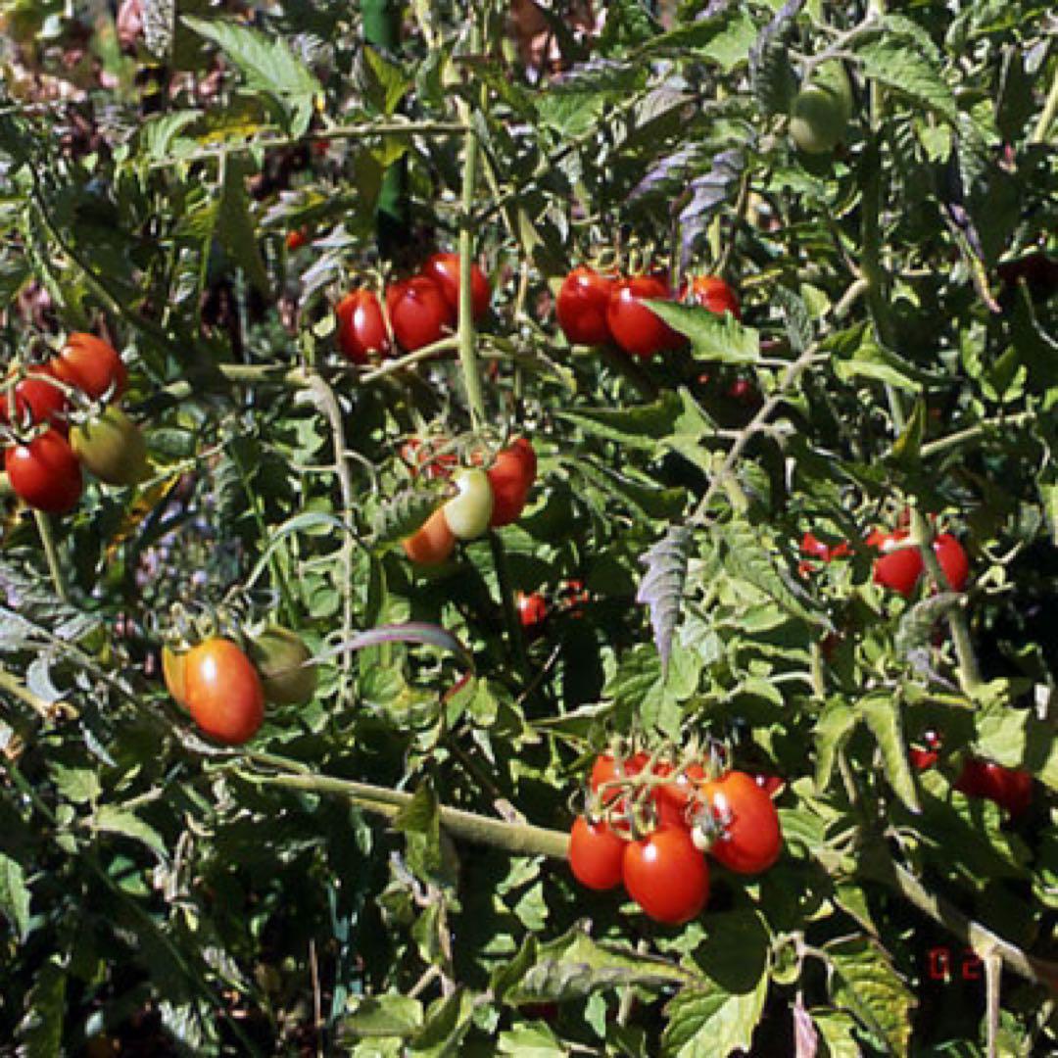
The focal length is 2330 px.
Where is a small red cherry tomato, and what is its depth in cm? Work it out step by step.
Location: (666, 876)
Endpoints: (649, 835), (686, 922)
Size in pixels = √((686 - 649)² + (922 - 835)²) = 95 px
Physical size ≈ 4.0 cm
Distance = focal length · physical size / size in pixels = 2330 · 4.0 / 95 = 98.1 cm
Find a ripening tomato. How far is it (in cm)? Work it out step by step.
Location: (223, 691)
Endpoints: (206, 640), (241, 742)
Size in pixels = √((241 - 206)² + (742 - 640)²) = 108 px
Physical size ≈ 4.5 cm
Distance = focal length · physical size / size in pixels = 2330 · 4.5 / 108 = 97.1 cm
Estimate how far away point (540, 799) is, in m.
1.150
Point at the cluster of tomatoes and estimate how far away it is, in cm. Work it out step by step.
Location: (671, 832)
Endpoints: (569, 838), (779, 823)
Size in pixels = √((779 - 569)² + (838 - 823)²) = 211 px
Physical size ≈ 9.0 cm
Distance = focal length · physical size / size in pixels = 2330 · 9.0 / 211 = 99.4 cm
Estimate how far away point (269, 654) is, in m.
1.004
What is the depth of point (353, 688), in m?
1.101
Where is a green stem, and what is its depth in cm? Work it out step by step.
Location: (466, 257)
Endpoints: (476, 19), (476, 428)
Size in pixels = 428 - 19 = 409 px
Physical size ≈ 20.3 cm
Distance = focal length · physical size / size in pixels = 2330 · 20.3 / 409 = 115.6 cm
